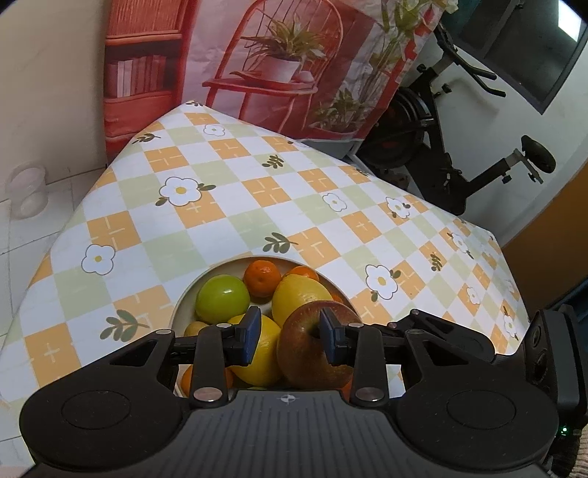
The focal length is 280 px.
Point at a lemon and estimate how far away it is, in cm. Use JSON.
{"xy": [294, 289], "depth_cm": 23.4}
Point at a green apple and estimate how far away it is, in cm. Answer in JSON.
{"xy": [223, 298], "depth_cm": 22.5}
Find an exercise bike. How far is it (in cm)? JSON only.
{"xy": [395, 143], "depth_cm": 134.1}
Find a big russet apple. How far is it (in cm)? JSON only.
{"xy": [303, 362], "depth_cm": 15.2}
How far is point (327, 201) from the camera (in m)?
0.43
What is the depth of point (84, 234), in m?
0.25
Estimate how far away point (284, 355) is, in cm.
15.8
